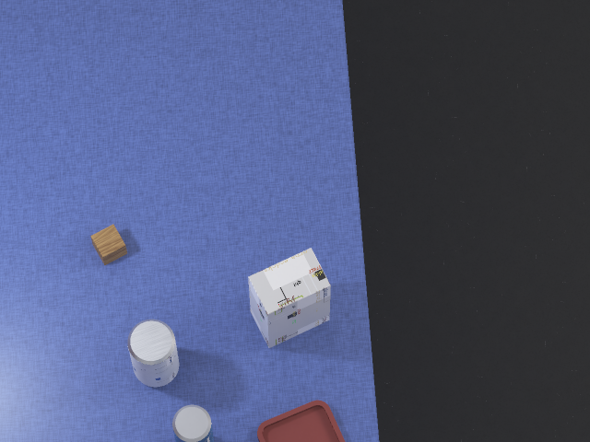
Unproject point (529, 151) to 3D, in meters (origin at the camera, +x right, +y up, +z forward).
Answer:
(0.420, 0.125, 4.240)

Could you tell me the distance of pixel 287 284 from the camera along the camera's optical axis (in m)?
3.264

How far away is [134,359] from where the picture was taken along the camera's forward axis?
3284 mm

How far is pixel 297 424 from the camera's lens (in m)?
3.359

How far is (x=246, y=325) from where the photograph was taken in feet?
11.197

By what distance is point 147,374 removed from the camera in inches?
130.64

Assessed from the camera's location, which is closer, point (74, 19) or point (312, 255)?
point (312, 255)

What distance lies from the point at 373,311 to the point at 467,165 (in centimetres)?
32.3

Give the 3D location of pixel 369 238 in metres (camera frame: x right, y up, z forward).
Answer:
(0.131, -0.030, 4.185)

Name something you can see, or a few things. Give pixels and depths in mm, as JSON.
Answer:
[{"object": "can", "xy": [153, 353], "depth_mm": 3272}, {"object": "box", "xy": [289, 297], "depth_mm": 3258}]

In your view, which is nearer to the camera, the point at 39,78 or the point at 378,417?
the point at 39,78

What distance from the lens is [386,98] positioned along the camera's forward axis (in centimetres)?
427.6

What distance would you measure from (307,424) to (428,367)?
77.5 centimetres

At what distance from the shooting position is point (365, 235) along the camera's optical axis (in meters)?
4.186

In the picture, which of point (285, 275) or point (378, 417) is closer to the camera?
point (285, 275)

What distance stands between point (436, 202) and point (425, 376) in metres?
0.322

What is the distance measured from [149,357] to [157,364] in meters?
0.014

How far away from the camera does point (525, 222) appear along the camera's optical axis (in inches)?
165.11
